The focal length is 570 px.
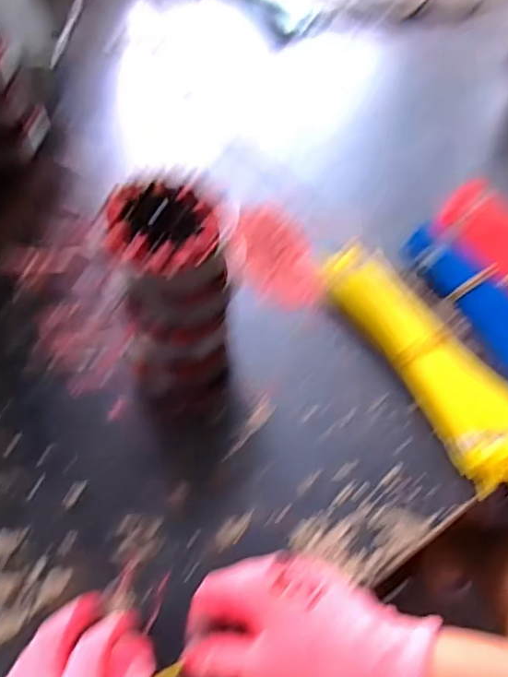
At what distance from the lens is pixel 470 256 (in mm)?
547

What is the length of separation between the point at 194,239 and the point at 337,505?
219 mm

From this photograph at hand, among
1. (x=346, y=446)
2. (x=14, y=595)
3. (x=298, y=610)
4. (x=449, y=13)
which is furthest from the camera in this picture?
(x=449, y=13)

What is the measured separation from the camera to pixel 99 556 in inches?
15.88

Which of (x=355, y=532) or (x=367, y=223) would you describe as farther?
(x=367, y=223)

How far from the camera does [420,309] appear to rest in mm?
502

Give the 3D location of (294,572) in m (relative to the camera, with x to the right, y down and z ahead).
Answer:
(0.024, 0.137, 0.312)

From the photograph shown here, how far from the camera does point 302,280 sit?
56.3 cm

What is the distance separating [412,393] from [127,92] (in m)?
0.512

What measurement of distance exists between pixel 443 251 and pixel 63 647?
46.2 centimetres

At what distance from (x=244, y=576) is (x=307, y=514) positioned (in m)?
0.105

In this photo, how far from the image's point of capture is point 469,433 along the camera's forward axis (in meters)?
0.434

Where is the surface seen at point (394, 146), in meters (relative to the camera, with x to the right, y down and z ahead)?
(0.177, -0.233, 0.750)

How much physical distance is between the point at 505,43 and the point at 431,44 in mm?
94

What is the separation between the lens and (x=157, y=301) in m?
0.422

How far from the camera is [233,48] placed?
0.818 meters

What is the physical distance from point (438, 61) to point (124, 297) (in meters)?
0.621

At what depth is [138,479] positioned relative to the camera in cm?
44.5

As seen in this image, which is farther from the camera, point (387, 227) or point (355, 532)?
point (387, 227)

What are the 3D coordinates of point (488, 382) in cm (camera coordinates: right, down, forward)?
(19.6, 3.9, 46.4)

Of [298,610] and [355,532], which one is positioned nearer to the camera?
[298,610]

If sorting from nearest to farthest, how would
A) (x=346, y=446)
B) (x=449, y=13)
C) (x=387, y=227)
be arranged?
(x=346, y=446), (x=387, y=227), (x=449, y=13)

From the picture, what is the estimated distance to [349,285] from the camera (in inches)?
20.35
